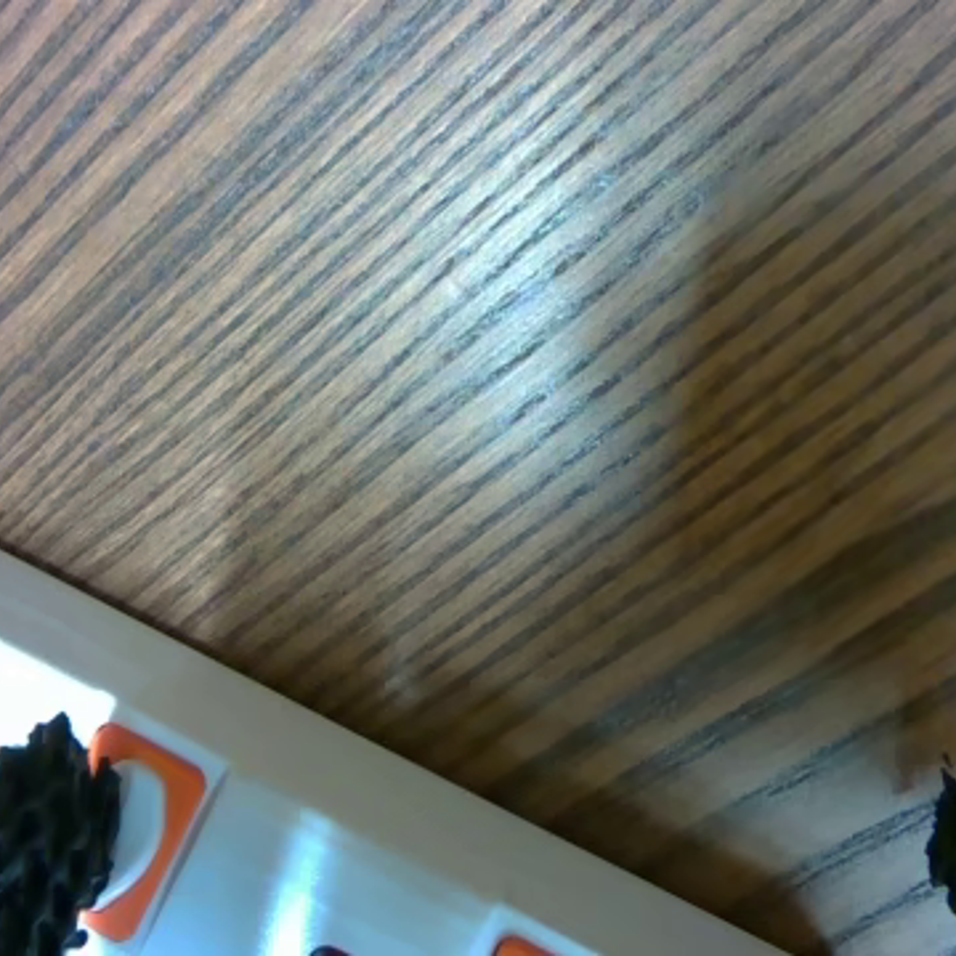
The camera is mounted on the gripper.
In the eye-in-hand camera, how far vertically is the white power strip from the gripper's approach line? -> Offset is 0.009 meters down.
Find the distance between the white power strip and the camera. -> Its depth is about 0.098 meters.
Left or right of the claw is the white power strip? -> left
